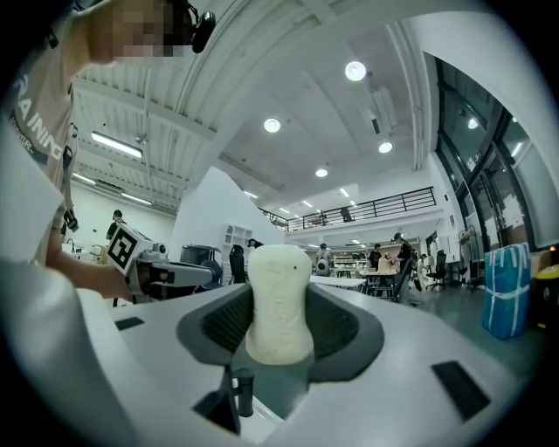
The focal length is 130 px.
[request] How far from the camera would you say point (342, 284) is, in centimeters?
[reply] 120.3 cm
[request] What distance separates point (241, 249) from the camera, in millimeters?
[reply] 2059 mm
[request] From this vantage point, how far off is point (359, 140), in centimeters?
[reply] 461.1 cm
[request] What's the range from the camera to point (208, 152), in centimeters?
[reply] 170.7 cm
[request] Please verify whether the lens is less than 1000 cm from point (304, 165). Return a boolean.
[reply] true
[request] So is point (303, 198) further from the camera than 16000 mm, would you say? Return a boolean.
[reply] false
